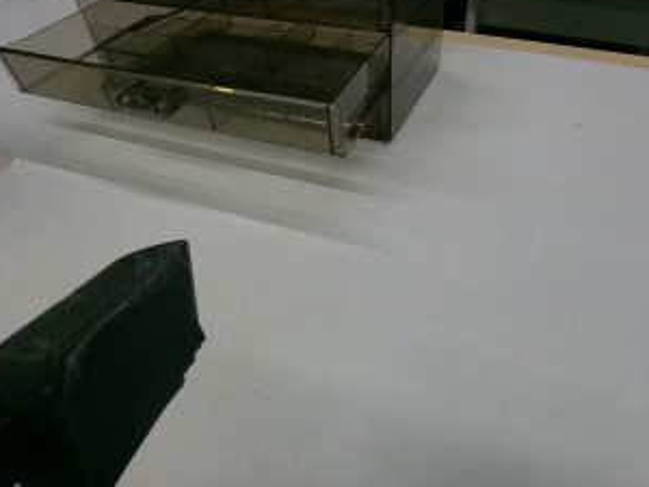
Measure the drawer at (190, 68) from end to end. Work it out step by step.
Real span ≈ 22.7 cm
Edge pixels: (10, 43), (378, 96)
Span in pixels = √((378 − 10)² + (96 − 43)²) = 372 px
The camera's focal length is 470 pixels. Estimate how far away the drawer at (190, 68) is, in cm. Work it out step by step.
Distance = focal length × real span ÷ span in pixels = 470 × 22.7 ÷ 372 = 28.7 cm
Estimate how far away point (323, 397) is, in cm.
17.2
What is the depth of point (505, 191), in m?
0.269
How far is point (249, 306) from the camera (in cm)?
20.6
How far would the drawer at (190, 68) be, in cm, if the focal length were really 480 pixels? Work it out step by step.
Distance = focal length × real span ÷ span in pixels = 480 × 22.7 ÷ 372 = 29.3 cm
